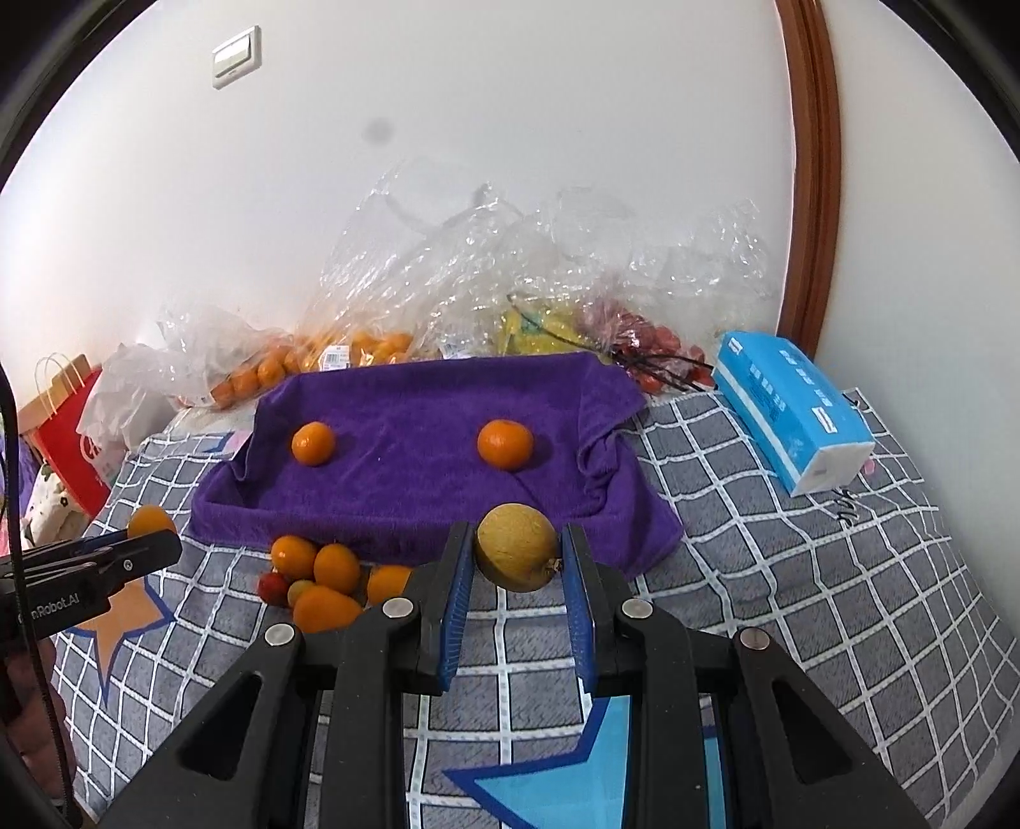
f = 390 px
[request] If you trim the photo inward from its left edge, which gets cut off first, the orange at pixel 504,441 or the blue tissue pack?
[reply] The orange.
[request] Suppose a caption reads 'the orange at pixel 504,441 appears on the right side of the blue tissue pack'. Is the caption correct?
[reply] No.
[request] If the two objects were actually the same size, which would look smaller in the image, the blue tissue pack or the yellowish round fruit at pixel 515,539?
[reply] The blue tissue pack.
